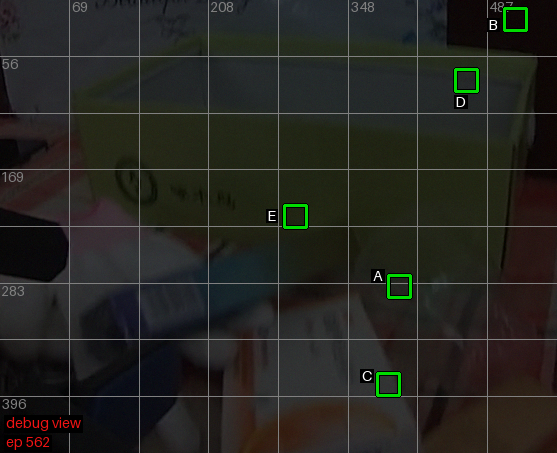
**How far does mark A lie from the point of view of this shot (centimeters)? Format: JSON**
{"answer_cm": 30}

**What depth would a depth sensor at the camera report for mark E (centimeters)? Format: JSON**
{"answer_cm": 34}

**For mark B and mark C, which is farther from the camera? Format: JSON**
{"answer": "mark B"}

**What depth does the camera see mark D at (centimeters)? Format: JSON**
{"answer_cm": 41}

